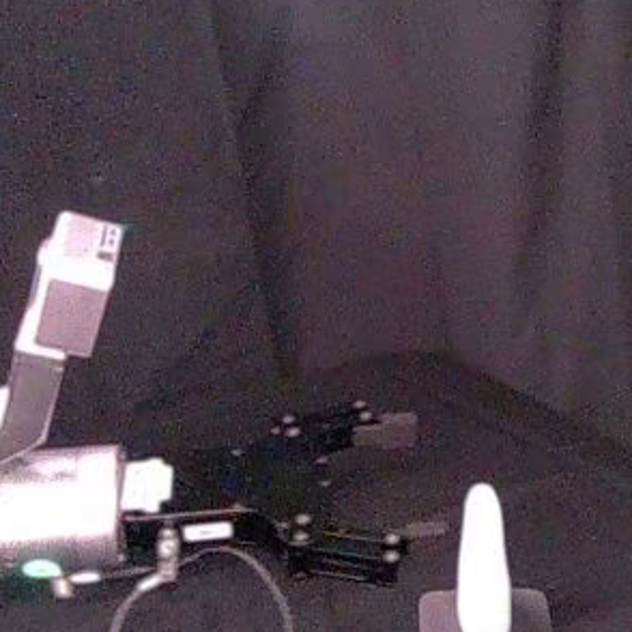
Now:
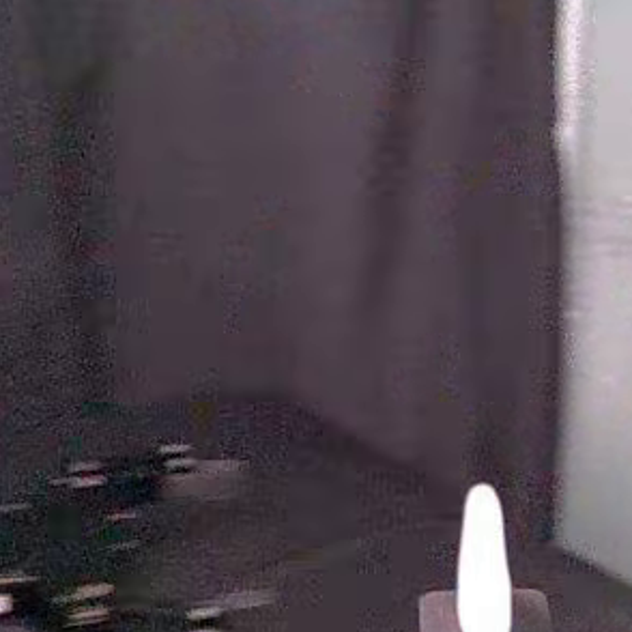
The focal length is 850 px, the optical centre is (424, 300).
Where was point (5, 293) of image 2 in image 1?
[205, 270]
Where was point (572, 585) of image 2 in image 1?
out of view
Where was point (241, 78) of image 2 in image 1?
[400, 60]
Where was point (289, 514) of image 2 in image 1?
[460, 462]
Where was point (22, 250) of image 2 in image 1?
[217, 231]
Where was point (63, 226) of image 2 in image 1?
[250, 208]
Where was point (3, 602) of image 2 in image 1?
[235, 528]
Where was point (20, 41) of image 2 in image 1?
[206, 47]
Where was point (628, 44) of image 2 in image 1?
out of view
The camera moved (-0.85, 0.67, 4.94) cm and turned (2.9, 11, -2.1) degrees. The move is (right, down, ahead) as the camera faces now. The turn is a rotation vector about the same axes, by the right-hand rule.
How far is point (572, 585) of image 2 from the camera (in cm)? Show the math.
Match in image 1: out of view, so can't triangulate
Depth: about 52.8 cm
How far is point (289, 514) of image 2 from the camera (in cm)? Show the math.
Match in image 1: (460, 462)
Lens distortion: small
Without the rotation = (460, 462) rotated by (-2.9, -11, 2.1) degrees = (288, 507)
Parallax in y = 507 - 514 = -7 px, too small to triangulate
Depth: about 61.9 cm
